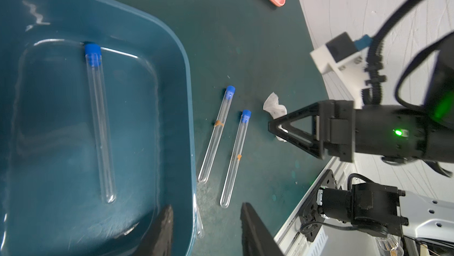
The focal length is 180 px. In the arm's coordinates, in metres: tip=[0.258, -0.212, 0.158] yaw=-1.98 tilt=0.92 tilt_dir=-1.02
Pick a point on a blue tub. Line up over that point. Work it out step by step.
Blue tub: at (187, 114)
Spot straight below the gripper: (131, 188)
Gap right in the picture ≈ 0.034 m
Gap up in the picture ≈ 0.073 m
Picture right, in the arm's axes = (cos(yaw), sin(yaw)) = (cos(-1.98), sin(-1.98)) = (-0.398, -0.917)
Picture up, in the arm's axes = (-sin(yaw), cos(yaw)) = (0.917, -0.398)
Move = gap right × picture right + gap up × picture up = 0.034 × (-0.398, -0.917) + 0.073 × (0.917, -0.398) = (0.053, -0.060) m
New position = tip + move = (0.258, -0.212) + (0.053, -0.060) = (0.311, -0.272) m
Length of the move = √(0.053² + (-0.060)²) = 0.080 m
Already lined up (within 0.02 m)? 0.080 ≥ 0.02, so no
